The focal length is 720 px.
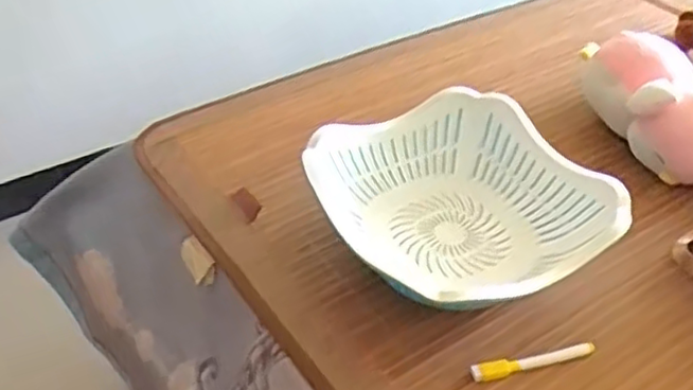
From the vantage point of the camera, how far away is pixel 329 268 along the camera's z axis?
710 millimetres

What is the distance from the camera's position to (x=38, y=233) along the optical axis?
941 millimetres

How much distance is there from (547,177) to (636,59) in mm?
230

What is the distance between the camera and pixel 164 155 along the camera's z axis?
0.846m

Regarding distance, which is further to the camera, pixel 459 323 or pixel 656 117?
pixel 656 117

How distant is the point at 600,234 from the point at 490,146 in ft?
0.609

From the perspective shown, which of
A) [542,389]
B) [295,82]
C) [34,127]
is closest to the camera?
[542,389]

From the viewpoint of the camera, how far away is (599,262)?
72.3cm

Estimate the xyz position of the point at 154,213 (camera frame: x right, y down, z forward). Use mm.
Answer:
(-217, 21, 806)

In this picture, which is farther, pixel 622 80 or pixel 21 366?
pixel 21 366

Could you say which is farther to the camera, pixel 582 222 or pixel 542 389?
pixel 582 222

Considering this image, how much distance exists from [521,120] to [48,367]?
1074 mm

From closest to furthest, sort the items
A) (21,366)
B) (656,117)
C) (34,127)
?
(656,117), (34,127), (21,366)

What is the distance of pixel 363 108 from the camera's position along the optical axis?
0.949 meters

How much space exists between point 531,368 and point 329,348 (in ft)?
0.585

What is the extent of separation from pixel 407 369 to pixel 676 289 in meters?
0.292

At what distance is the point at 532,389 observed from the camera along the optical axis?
602 mm

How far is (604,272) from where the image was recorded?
2.353ft

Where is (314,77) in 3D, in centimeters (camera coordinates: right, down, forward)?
(-4.5, -16.2, 99.2)

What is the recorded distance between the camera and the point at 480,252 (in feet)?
2.319

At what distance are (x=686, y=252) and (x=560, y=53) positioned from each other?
425mm

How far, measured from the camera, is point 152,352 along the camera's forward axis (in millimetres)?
786

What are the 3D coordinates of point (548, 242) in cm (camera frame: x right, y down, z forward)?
(20.1, 4.7, 71.3)
